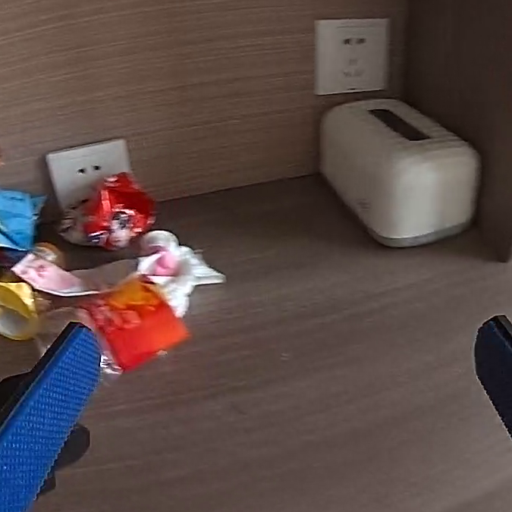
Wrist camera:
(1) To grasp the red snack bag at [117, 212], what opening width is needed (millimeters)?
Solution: About 58mm.
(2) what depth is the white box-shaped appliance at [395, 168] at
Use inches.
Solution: About 15.5in.
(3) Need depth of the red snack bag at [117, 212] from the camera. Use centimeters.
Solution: About 41.8cm.
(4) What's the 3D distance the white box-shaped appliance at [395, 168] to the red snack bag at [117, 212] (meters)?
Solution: About 0.256m.
